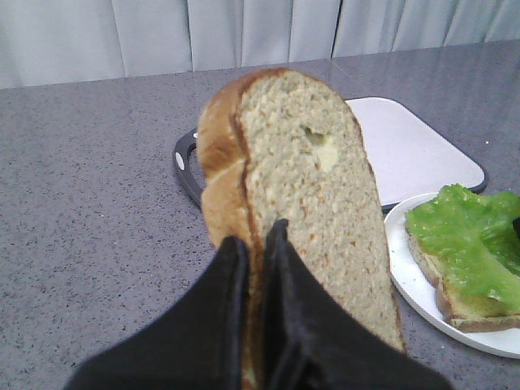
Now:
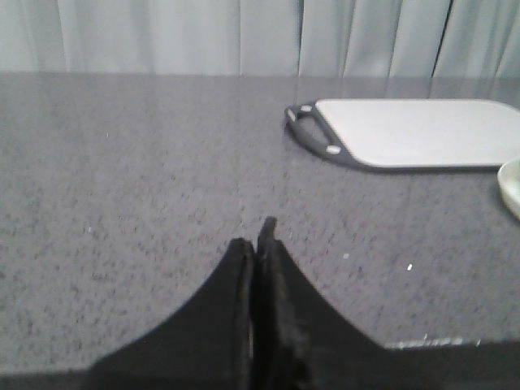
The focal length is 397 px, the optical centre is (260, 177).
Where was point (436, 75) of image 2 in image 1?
[335, 56]
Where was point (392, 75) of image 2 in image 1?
[291, 61]
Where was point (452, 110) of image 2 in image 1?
hidden
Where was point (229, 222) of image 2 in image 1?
hidden
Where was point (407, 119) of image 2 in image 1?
hidden
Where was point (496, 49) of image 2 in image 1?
[391, 22]
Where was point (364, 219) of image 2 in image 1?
hidden
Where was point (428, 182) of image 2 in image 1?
hidden
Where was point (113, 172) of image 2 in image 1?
out of view
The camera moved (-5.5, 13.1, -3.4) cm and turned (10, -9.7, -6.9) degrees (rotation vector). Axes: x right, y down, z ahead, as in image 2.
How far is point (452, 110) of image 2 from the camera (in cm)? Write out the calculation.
Match in image 1: hidden, so can't triangulate
Depth ≈ 59.1 cm
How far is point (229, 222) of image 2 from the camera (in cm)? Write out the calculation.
Match in image 1: hidden, so can't triangulate
Depth ≈ 32.1 cm
